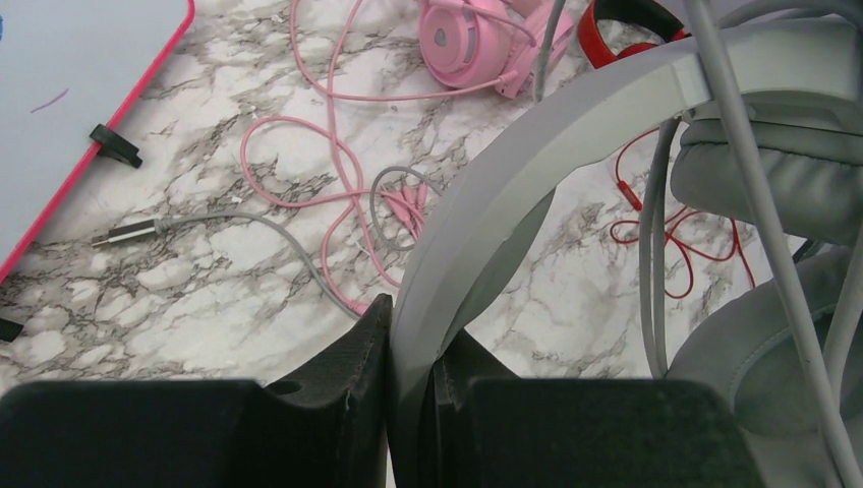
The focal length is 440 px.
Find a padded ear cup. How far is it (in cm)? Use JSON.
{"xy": [465, 43], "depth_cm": 42.2}
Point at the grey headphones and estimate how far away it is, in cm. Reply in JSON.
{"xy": [759, 83], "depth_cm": 8.6}
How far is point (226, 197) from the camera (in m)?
0.387
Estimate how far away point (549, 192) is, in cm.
8.5
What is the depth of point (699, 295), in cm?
52.4
